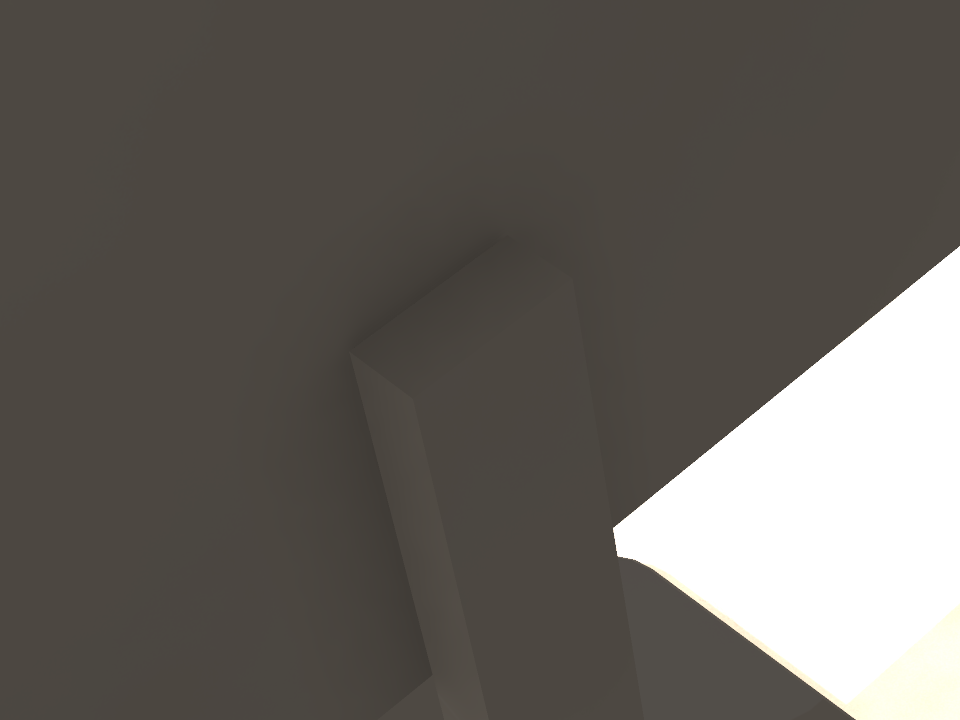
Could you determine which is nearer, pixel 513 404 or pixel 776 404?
pixel 513 404

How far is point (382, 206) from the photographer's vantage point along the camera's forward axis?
2.095 ft

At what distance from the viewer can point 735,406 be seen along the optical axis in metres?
0.800

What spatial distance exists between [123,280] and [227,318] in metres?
0.038

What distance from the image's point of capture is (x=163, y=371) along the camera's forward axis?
2.013 ft

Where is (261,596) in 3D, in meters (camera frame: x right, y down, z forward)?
(-0.058, 0.063, 0.682)

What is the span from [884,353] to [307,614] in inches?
14.85

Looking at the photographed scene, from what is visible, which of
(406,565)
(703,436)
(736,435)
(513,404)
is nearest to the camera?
(513,404)

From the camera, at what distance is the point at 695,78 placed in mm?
702

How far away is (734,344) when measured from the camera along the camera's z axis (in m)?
0.782

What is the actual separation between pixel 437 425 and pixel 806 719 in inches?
11.11

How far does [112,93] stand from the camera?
559 mm

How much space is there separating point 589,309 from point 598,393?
0.110 ft

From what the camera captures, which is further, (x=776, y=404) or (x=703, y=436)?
(x=776, y=404)

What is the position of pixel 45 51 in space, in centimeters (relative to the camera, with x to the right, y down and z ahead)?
(-9.1, -6.5, 54.0)

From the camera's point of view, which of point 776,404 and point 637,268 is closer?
point 637,268

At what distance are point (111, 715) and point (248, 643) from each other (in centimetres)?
4.4

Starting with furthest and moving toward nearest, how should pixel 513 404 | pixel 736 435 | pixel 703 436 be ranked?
1. pixel 736 435
2. pixel 703 436
3. pixel 513 404

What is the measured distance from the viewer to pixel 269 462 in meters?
0.657

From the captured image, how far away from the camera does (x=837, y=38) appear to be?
2.425 ft

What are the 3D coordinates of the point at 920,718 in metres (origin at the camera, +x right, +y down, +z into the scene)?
(0.152, 0.124, 0.889)

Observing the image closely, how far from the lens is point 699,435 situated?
2.603 feet

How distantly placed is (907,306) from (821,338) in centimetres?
21.8
